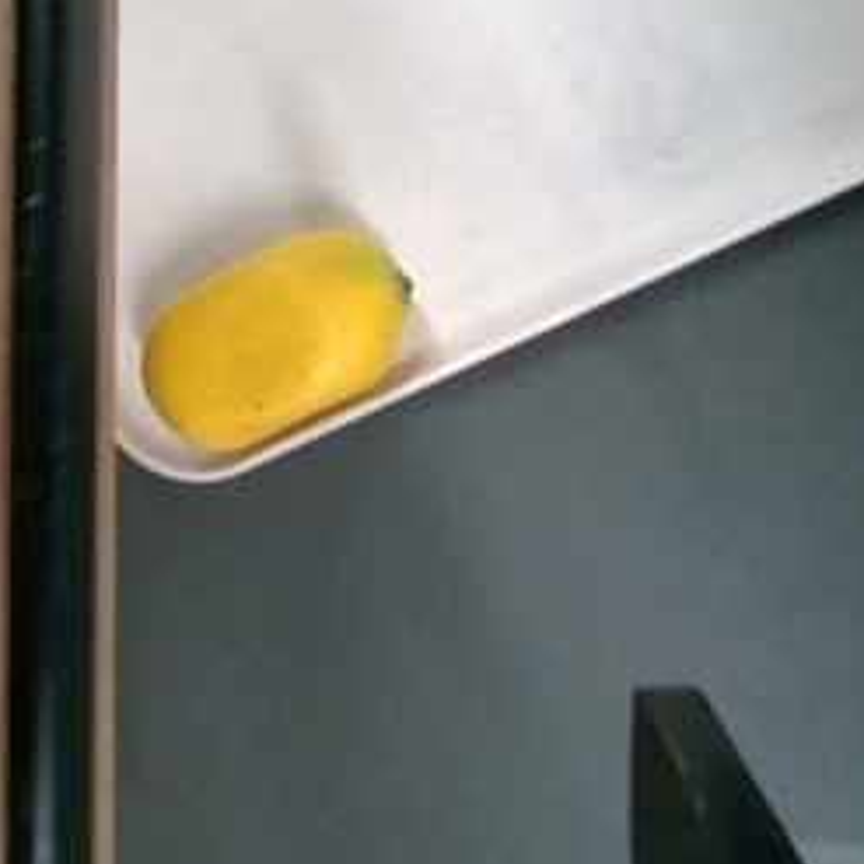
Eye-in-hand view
Since the small yellow fruit located at x=274, y=341 won't move, the handle must go to the right in the image to meet it.
the depth move for the small yellow fruit located at x=274, y=341 to reach the handle, relative to the camera, is closer
